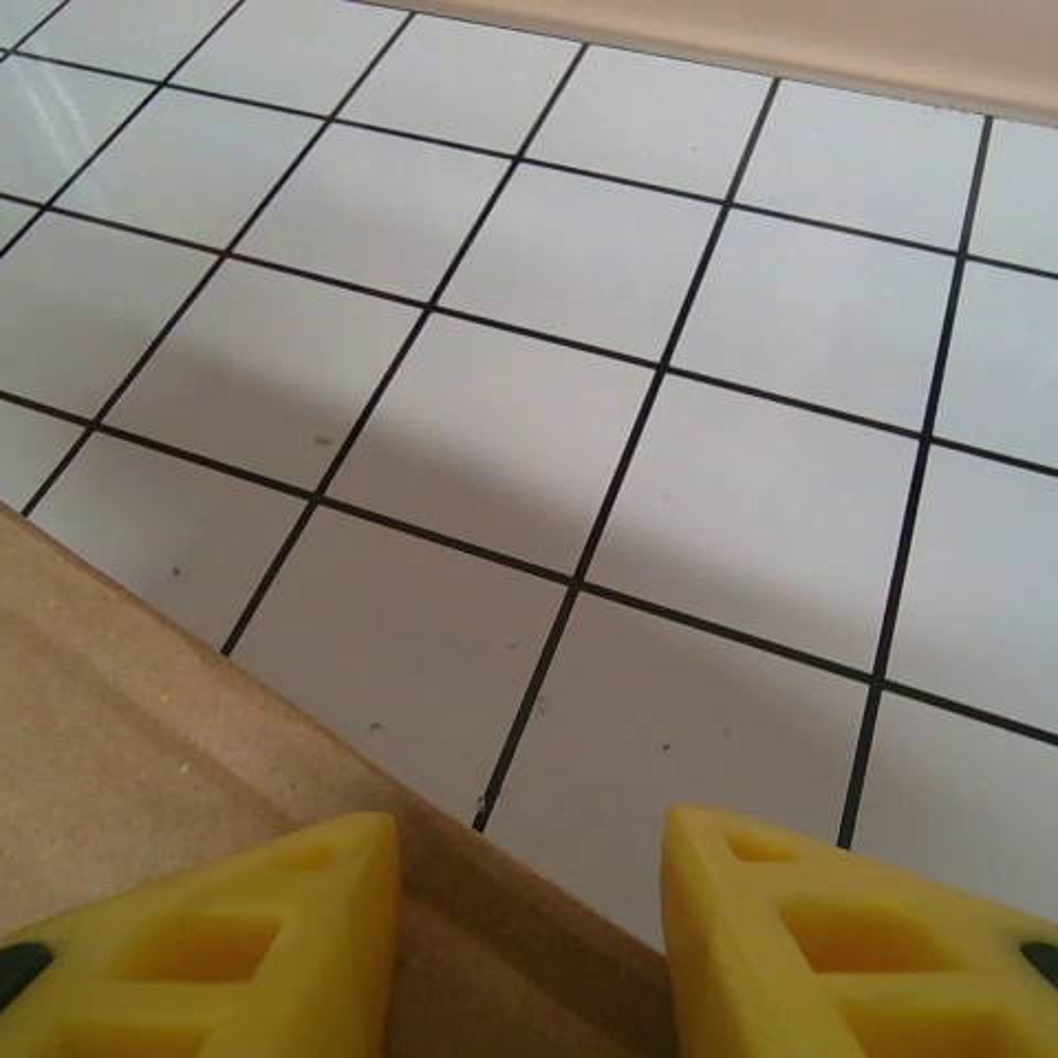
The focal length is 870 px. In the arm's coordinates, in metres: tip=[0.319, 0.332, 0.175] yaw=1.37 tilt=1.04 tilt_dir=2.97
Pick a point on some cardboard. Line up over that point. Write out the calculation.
Cardboard: at (29, 704)
Going straight down, the gripper lands at: (532, 870)
Error right in the image ≈ -0.067 m
Error up in the image ≈ 0.023 m
Image right, in the arm's axes = (cos(yaw), sin(yaw)) = (cos(1.37), sin(1.37)) = (0.199, 0.980)
Image up, in the arm's axes = (-sin(yaw), cos(yaw)) = (-0.980, 0.199)
Move = error right × image right + error up × image up = -0.067 × (0.199, 0.980) + 0.023 × (-0.980, 0.199) = (-0.036, -0.061) m
New position = tip + move = (0.319, 0.332) + (-0.036, -0.061) = (0.283, 0.271) m
Length of the move = √((-0.036)² + (-0.061)²) = 0.071 m
Lined up before moving (within 0.02 m)? 0.071 ≥ 0.02, so no
